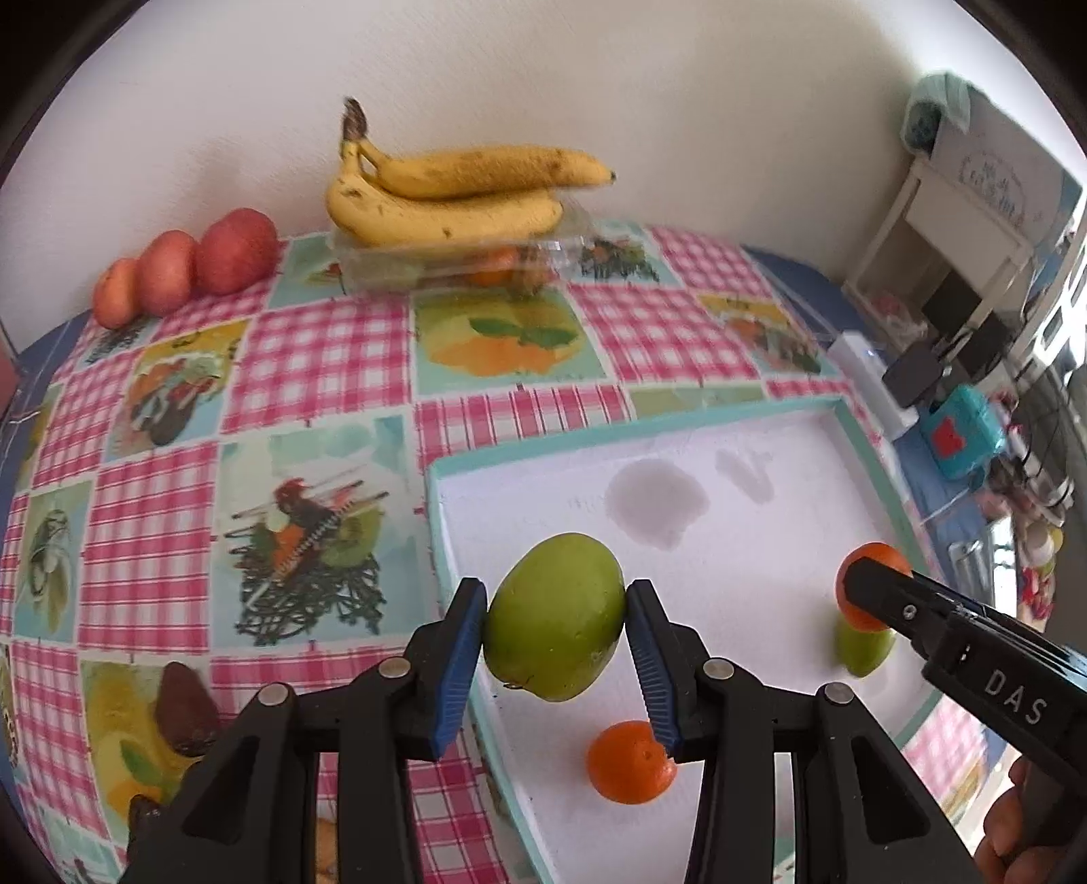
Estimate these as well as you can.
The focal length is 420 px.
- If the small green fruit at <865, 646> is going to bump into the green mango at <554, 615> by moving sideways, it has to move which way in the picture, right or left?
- Left.
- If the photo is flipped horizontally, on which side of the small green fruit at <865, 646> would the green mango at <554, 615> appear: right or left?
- Right.
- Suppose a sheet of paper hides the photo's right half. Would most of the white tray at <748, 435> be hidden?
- Yes.
